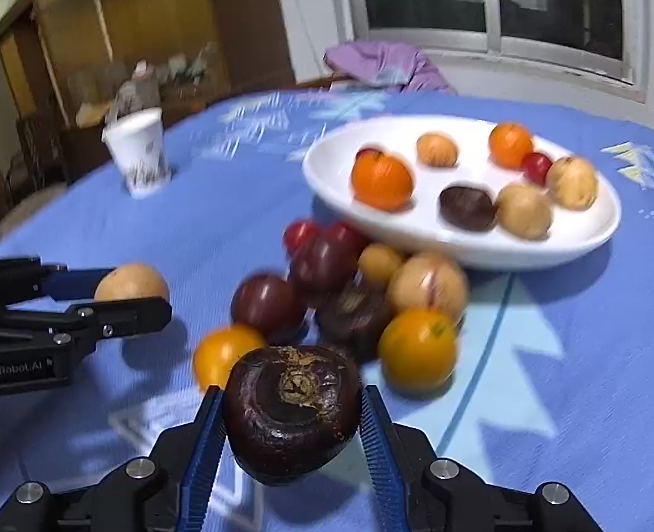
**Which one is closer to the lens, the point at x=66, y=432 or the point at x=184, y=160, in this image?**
The point at x=66, y=432

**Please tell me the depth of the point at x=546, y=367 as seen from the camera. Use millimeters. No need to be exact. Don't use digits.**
One hundred seventy-four millimetres

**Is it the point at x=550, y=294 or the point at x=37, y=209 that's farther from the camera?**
The point at x=37, y=209

